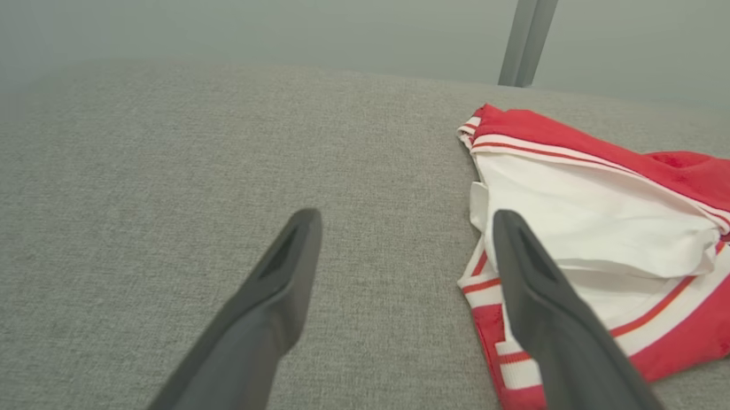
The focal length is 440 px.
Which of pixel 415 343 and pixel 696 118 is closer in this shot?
pixel 415 343

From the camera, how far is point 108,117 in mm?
342

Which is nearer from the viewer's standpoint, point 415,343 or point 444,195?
point 415,343

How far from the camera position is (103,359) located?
189 mm

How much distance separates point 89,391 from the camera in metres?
0.179

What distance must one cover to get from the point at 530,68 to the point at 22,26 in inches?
35.15

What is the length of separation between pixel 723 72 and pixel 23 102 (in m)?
1.036

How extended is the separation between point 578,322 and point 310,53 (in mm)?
756

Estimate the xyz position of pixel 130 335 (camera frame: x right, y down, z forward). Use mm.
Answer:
(-104, 58, 198)

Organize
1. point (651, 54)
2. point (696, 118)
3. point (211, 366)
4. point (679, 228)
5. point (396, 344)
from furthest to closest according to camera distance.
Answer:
point (651, 54), point (696, 118), point (679, 228), point (396, 344), point (211, 366)

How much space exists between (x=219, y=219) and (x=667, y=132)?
38.8 centimetres

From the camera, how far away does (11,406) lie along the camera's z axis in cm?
17.3

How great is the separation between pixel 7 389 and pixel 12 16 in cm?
82.8

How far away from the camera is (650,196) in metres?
0.248

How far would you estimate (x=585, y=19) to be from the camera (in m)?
0.706

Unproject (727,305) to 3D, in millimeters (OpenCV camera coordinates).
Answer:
(177, 50, 195)

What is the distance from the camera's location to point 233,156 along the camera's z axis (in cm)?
29.9

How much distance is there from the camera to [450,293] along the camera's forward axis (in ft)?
0.717

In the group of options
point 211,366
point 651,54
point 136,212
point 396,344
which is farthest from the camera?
point 651,54

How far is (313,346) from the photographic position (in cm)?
19.5

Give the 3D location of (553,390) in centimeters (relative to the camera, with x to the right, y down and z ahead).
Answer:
(3.3, 3.2, 7.3)

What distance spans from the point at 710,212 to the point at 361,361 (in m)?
0.217

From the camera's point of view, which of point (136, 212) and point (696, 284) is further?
point (136, 212)
